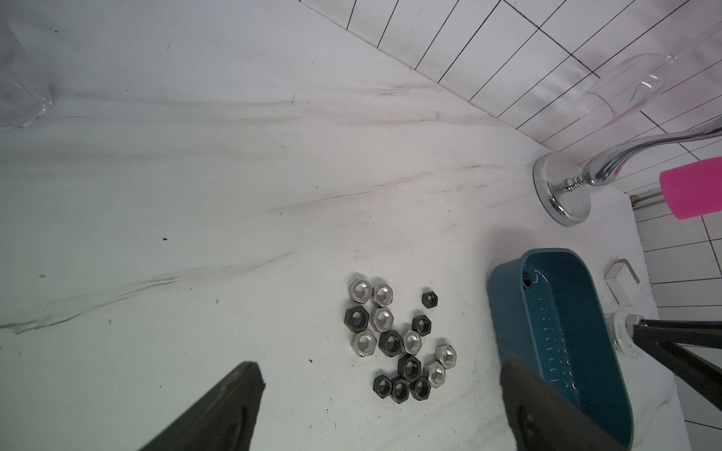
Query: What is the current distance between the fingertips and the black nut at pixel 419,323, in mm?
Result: 232
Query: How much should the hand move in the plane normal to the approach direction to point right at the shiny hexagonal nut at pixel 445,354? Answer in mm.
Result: right: 92 and down: 185
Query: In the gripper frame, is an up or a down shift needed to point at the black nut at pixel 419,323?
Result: down
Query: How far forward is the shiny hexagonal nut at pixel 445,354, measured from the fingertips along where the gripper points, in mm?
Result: 149
